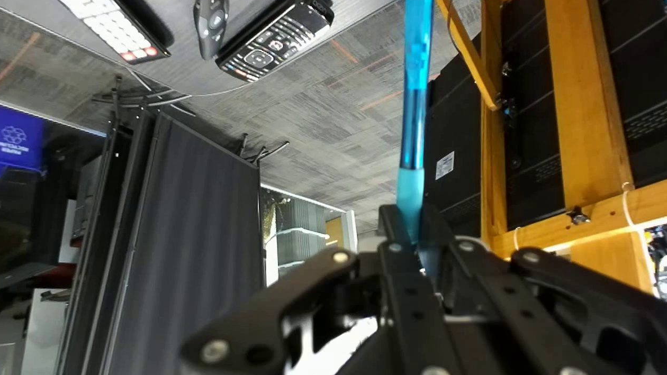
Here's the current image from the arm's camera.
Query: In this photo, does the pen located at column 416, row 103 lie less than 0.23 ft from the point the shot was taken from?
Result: no
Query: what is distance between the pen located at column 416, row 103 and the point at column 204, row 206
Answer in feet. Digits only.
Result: 7
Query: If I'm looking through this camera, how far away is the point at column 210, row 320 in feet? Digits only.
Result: 7
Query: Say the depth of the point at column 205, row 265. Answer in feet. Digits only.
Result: 7
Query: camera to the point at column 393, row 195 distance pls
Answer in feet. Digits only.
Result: 12
